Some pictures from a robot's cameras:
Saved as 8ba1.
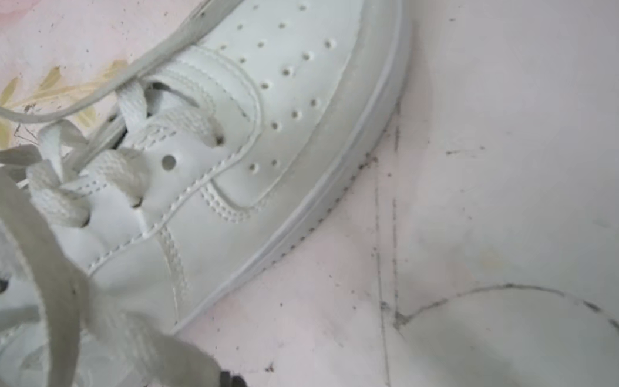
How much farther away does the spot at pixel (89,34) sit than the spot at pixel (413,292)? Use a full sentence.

Measured from the camera, the spot at pixel (89,34) sits behind the spot at pixel (413,292) by 70 millimeters.

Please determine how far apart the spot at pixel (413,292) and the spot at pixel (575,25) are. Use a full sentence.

In the real scene, the spot at pixel (413,292) and the spot at pixel (575,25) are separated by 98 millimeters, point to point.

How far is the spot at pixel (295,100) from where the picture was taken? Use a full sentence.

The range from the camera to the spot at pixel (295,100) is 112 millimeters.

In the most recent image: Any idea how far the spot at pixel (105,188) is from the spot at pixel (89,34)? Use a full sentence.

The spot at pixel (105,188) and the spot at pixel (89,34) are 180 millimeters apart.

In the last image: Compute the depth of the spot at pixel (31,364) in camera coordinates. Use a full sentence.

The z-distance from the camera to the spot at pixel (31,364) is 90 millimeters.

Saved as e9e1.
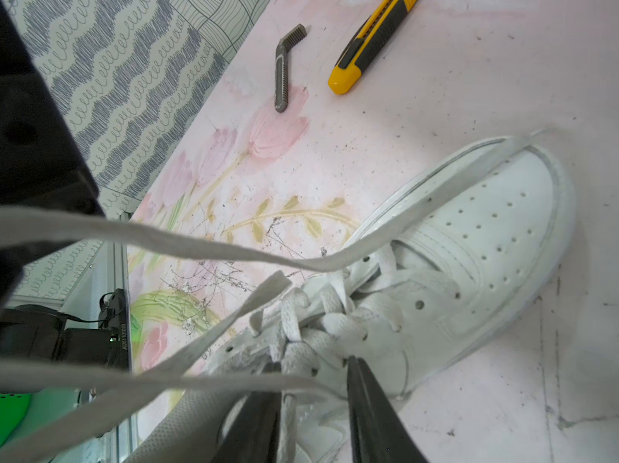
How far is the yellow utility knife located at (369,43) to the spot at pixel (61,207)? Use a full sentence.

Measured point to point, the yellow utility knife located at (369,43) and the spot at pixel (61,207) are 278 millimeters apart.

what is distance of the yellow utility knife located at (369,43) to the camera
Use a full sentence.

The scene depth at the yellow utility knife located at (369,43) is 255 millimeters.

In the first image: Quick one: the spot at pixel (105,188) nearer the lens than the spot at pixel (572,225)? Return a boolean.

True

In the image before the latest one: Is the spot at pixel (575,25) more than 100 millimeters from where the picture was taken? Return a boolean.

True

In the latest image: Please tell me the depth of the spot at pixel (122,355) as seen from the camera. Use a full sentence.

The spot at pixel (122,355) appears at a camera distance of 388 millimeters.

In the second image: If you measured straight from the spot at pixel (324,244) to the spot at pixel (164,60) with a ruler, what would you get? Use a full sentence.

The straight-line distance between the spot at pixel (324,244) and the spot at pixel (164,60) is 481 millimeters.

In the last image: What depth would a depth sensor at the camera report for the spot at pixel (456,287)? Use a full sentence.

From the lens, the spot at pixel (456,287) is about 104 millimeters away.

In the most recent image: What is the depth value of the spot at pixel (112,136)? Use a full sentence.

Measured from the camera, the spot at pixel (112,136) is 507 millimeters away.

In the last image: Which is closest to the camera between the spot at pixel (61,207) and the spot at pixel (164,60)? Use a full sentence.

Measured from the camera, the closer of the spot at pixel (61,207) and the spot at pixel (164,60) is the spot at pixel (61,207).

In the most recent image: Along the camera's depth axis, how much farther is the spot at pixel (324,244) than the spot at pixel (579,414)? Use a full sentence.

The distance from the camera to the spot at pixel (324,244) exceeds that to the spot at pixel (579,414) by 116 millimeters.

